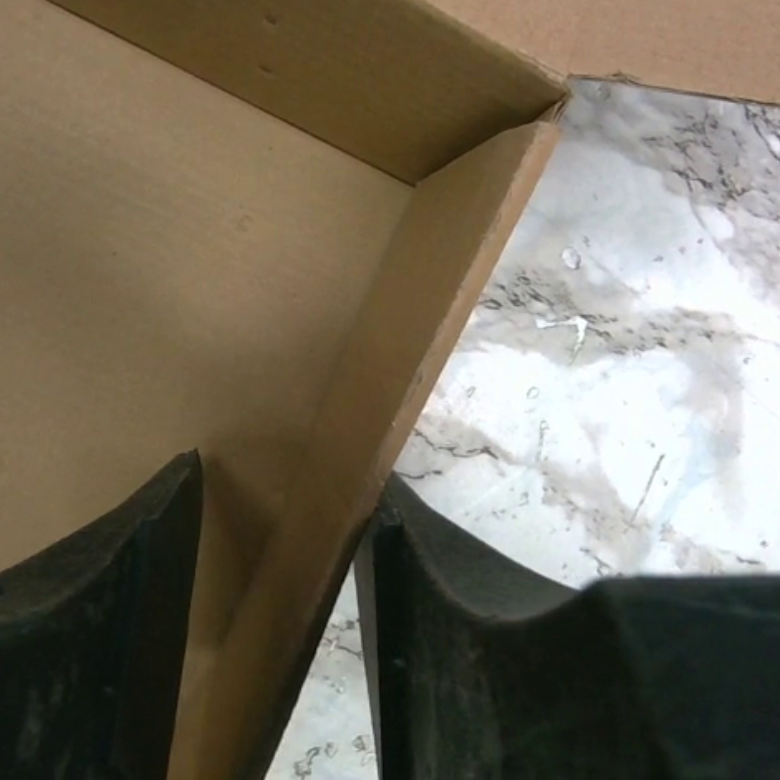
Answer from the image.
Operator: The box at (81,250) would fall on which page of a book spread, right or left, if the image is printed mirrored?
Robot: right
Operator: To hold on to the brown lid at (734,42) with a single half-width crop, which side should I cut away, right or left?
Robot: left
